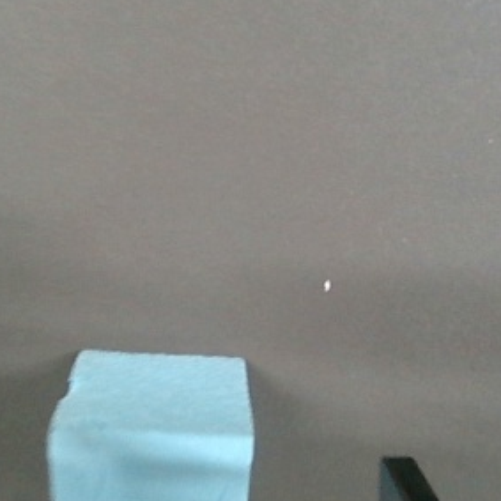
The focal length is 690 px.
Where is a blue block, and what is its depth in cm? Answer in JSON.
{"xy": [153, 431], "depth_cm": 19.2}
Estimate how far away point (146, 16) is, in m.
0.22
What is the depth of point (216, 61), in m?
0.23
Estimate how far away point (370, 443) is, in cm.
25.8
